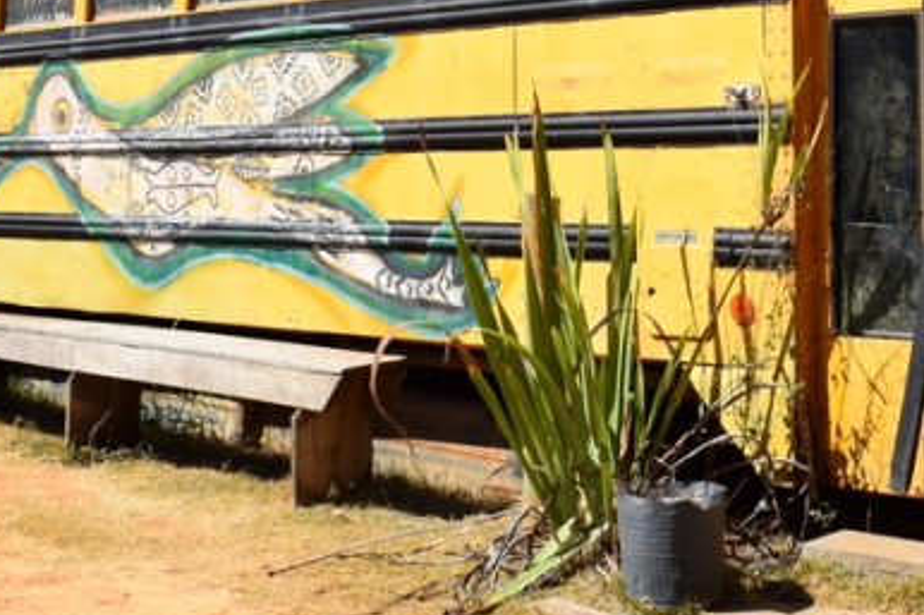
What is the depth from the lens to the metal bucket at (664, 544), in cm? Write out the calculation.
Edges: (670, 482), (670, 608)
True size across the line of sight ≈ 32.0 cm
Size in pixels = 608 - 482 = 126 px
Focal length ≈ 1850 px
Distance = focal length × true size / size in pixels = 1850 × 32.0 / 126 = 469.8 cm
